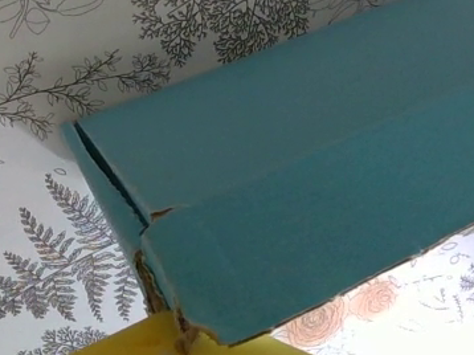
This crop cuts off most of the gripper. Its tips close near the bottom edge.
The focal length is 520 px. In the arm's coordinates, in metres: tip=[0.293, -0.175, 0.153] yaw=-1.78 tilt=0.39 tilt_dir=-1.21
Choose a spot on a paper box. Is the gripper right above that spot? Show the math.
Paper box: at (258, 187)
Going straight down, the gripper lands at: (79, 157)
Gap right in the picture: about 0.016 m
Gap up in the picture: about 0.025 m, ignoring height (the point only appears below the landing spot because of the viewpoint)
Picture right, in the arm's axes = (cos(yaw), sin(yaw)) = (cos(-1.78), sin(-1.78)) = (-0.208, -0.978)
Picture up, in the arm's axes = (-sin(yaw), cos(yaw)) = (0.978, -0.208)
Move = gap right * picture right + gap up * picture up = 0.016 * (-0.208, -0.978) + 0.025 * (0.978, -0.208) = (0.021, -0.021) m
New position = tip + move = (0.293, -0.175) + (0.021, -0.021) = (0.314, -0.196) m
Length of the move = sqrt(0.021^2 + (-0.021)^2) = 0.030 m
Lined up (within 0.02 m)? 0.030 >= 0.02, so no
